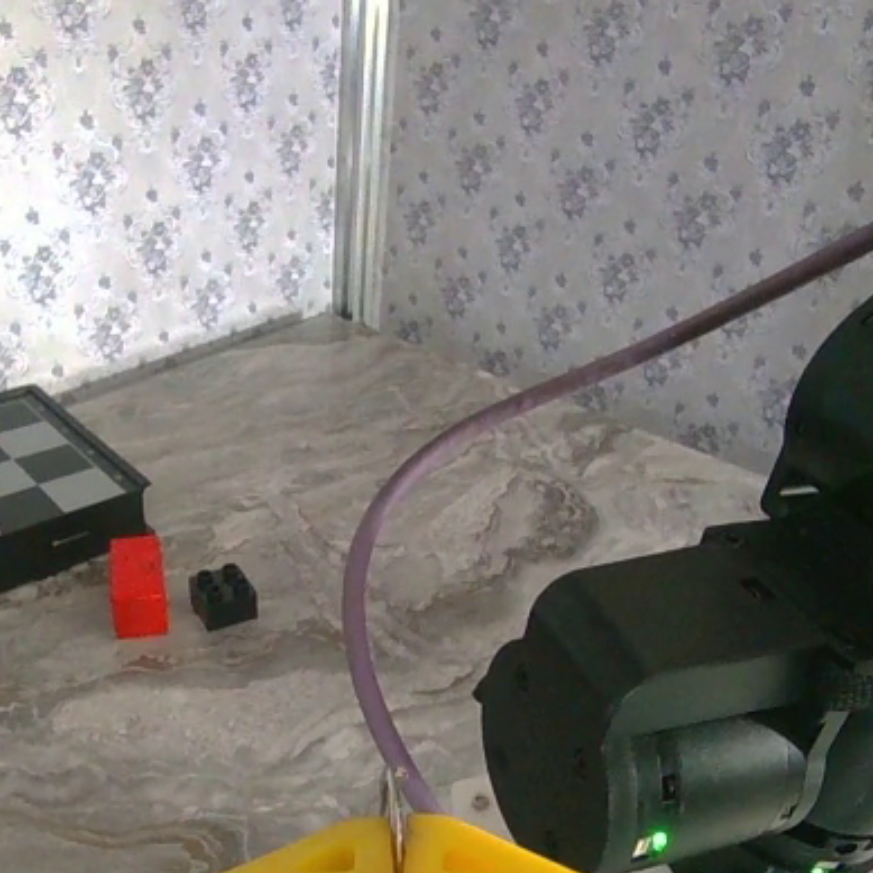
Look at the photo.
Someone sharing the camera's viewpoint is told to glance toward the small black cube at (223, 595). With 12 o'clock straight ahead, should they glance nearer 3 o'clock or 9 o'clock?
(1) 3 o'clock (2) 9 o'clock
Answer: 2
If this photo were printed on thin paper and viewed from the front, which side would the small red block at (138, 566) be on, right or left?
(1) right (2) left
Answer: 2
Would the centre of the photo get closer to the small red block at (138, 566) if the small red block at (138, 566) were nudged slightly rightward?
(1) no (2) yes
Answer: 2
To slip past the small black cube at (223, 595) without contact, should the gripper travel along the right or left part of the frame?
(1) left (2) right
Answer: 2
